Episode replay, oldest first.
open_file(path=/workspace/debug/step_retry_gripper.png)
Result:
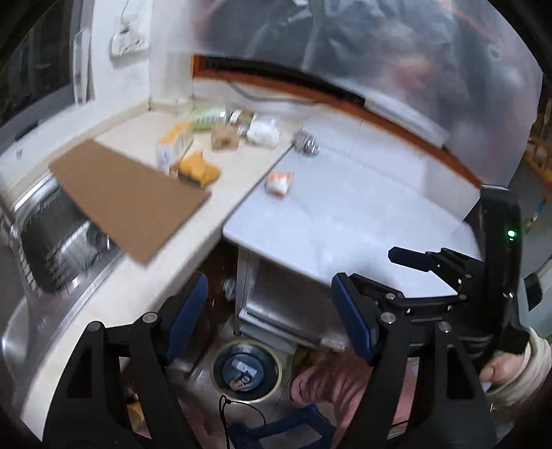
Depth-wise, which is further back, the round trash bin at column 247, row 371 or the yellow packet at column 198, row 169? the round trash bin
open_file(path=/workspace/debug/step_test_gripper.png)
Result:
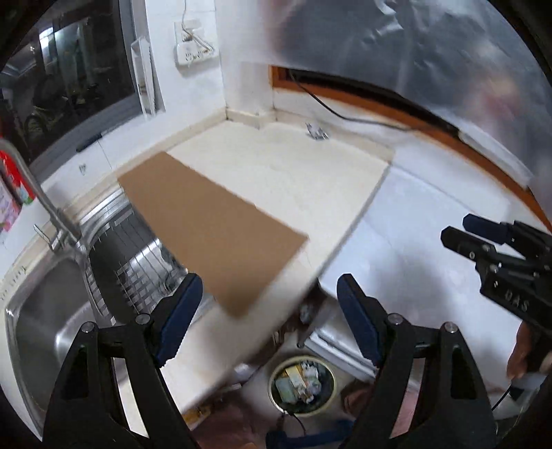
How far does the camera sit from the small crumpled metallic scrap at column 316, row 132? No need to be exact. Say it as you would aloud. five hundred ninety-four millimetres
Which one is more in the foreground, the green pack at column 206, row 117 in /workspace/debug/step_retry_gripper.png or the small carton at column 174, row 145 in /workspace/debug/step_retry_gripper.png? the small carton
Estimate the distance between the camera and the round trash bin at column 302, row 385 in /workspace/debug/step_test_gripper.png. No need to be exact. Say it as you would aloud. six hundred sixty-six millimetres
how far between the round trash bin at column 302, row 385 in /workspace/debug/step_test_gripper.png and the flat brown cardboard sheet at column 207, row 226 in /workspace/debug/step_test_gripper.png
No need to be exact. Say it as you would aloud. seven hundred seventy-six millimetres
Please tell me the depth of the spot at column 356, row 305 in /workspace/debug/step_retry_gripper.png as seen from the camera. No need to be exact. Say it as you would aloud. eighty-four millimetres
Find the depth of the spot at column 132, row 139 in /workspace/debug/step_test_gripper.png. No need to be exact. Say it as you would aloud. four hundred ninety-seven millimetres
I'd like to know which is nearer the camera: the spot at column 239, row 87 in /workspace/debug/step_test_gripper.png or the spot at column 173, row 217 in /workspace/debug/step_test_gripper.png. the spot at column 173, row 217 in /workspace/debug/step_test_gripper.png
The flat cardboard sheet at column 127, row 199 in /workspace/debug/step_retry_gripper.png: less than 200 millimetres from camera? no
